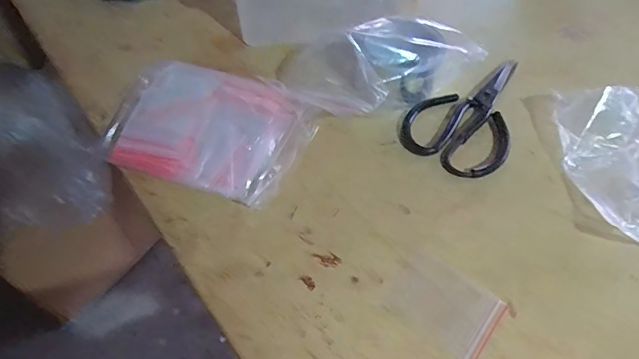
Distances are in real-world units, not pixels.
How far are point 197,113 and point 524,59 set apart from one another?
1.245 ft

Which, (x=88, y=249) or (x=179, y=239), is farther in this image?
(x=88, y=249)

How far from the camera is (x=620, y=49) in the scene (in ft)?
1.773

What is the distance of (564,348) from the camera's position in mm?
343

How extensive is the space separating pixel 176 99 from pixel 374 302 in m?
0.263

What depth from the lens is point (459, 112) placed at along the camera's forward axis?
480 millimetres

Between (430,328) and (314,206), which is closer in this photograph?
(430,328)

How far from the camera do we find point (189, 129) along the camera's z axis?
437 mm

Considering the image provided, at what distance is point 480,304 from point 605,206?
143 mm

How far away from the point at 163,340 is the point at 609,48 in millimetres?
1048

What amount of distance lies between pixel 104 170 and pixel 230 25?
15.26 inches

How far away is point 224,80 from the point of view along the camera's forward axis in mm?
450

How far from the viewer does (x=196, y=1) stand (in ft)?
1.859

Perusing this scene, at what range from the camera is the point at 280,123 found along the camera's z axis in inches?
16.14

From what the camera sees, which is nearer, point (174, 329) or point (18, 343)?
point (18, 343)

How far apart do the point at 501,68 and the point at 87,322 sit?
1.006m

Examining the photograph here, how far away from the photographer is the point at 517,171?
43.6 cm

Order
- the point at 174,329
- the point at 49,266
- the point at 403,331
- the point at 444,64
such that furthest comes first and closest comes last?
1. the point at 174,329
2. the point at 49,266
3. the point at 444,64
4. the point at 403,331

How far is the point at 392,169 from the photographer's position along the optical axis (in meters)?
0.438

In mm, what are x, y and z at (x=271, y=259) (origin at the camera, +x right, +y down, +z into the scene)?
(-41, 68, 389)

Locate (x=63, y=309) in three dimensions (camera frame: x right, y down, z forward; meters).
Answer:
(-0.555, 0.283, 0.986)

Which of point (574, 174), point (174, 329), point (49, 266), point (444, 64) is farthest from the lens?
point (174, 329)

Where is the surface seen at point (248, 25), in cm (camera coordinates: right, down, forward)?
(-8.5, -18.3, 54.2)
